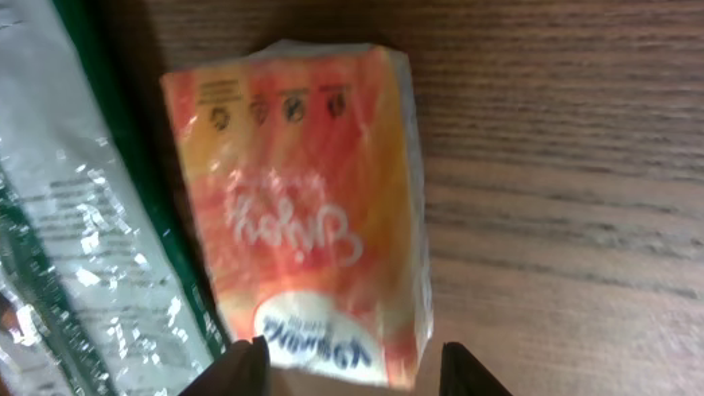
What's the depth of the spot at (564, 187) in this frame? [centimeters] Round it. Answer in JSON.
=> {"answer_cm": 10}
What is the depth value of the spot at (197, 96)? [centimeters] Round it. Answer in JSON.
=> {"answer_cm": 9}
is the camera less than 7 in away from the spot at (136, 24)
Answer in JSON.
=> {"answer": true}
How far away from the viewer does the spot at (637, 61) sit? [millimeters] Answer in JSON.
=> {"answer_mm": 89}
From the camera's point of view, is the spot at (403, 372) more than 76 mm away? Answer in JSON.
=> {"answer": true}
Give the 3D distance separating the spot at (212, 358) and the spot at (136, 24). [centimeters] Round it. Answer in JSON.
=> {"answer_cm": 11}
